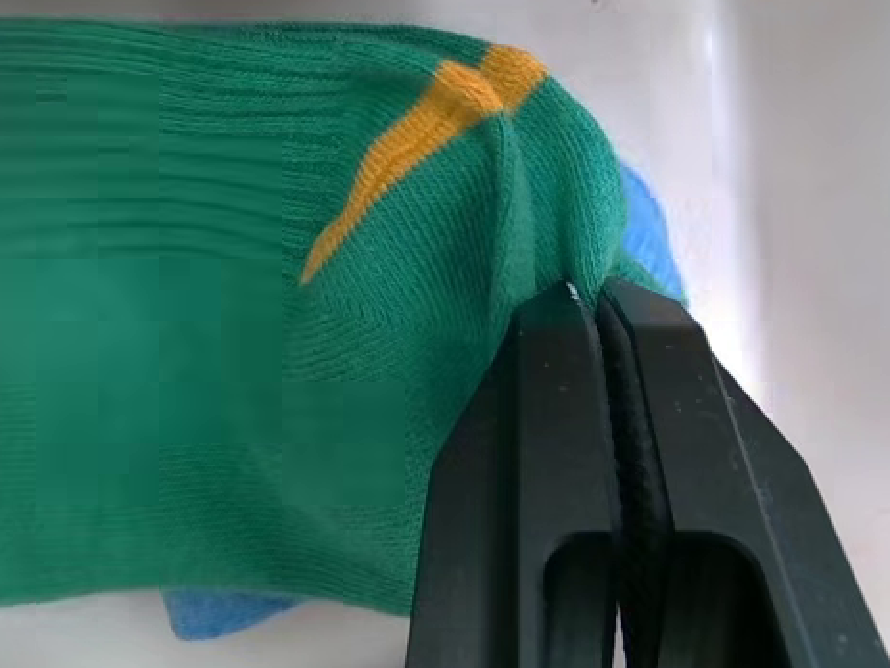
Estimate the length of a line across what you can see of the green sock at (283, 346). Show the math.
Actual span ~ 9.3 cm
Endpoints: (280, 594), (288, 26)
Span in the image = sqrt((288 - 280)**2 + (594 - 26)**2) = 568 px
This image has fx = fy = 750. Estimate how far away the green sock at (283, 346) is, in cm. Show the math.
Depth = focal length * actual span / span in the image = 750 * 9.3 / 568 = 12.3 cm
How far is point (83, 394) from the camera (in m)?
0.124
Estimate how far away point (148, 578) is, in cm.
13.1
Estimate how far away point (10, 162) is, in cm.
12.2
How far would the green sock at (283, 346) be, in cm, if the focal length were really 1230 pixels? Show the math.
Depth = focal length * actual span / span in the image = 1230 * 9.3 / 568 = 20.1 cm
